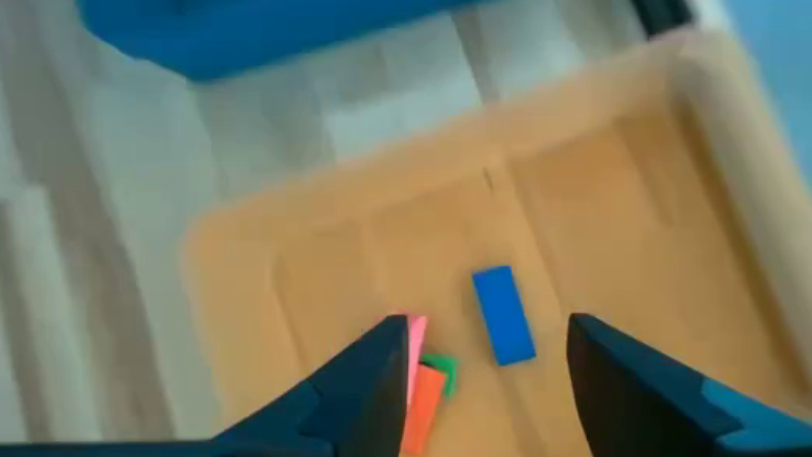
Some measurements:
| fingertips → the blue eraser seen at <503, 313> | 0.150 metres. |
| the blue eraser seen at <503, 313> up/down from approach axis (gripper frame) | Down by 0.066 metres. |
